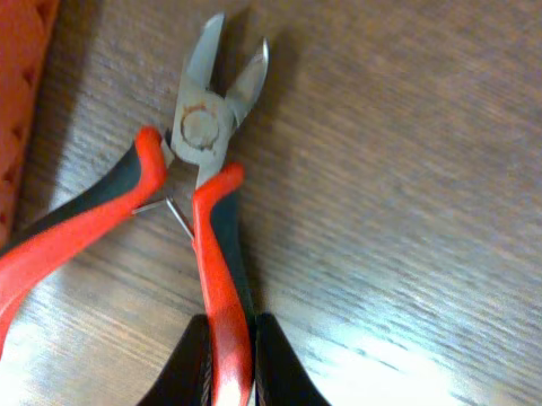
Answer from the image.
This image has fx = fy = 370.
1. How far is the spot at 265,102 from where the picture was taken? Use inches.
~3.4in.
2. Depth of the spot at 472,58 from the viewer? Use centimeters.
~8.1cm.
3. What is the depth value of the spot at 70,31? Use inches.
~3.3in.
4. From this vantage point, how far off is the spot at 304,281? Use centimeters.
~10.1cm.
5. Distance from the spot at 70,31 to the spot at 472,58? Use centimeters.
~9.2cm.
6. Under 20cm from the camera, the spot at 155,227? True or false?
True.
